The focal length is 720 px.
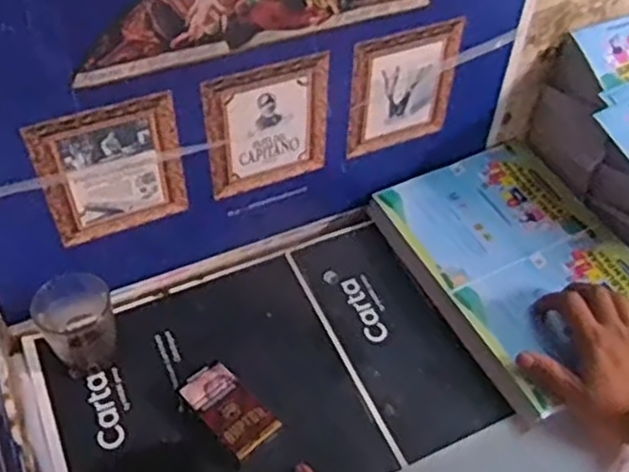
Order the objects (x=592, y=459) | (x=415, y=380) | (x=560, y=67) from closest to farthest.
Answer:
(x=592, y=459), (x=415, y=380), (x=560, y=67)

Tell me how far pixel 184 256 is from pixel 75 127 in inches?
7.98

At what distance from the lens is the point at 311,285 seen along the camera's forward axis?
762mm

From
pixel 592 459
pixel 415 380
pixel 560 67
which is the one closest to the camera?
pixel 592 459

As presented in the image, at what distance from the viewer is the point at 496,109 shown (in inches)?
32.21

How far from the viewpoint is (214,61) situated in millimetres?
608

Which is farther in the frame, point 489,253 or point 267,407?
point 489,253

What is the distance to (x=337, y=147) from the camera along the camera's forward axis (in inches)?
29.31

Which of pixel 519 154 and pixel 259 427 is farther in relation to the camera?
pixel 519 154

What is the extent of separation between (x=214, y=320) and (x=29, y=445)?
0.20 meters

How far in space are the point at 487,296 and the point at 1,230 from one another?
1.503ft

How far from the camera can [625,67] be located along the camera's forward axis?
0.76m

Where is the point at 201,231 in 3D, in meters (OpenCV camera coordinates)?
(-0.116, -0.004, 0.747)

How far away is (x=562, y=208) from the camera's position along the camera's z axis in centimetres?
79.7

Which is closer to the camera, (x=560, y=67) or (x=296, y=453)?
(x=296, y=453)

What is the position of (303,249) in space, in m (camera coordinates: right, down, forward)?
(-0.012, 0.015, 0.791)

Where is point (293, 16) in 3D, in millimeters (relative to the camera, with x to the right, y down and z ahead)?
(-18, -186, 608)

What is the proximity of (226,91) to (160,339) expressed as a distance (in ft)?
0.83

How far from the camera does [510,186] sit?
814mm

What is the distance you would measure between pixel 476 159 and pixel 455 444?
1.136 feet

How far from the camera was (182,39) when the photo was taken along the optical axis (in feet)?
1.88

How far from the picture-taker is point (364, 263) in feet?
2.56

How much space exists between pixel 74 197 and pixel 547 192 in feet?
1.66
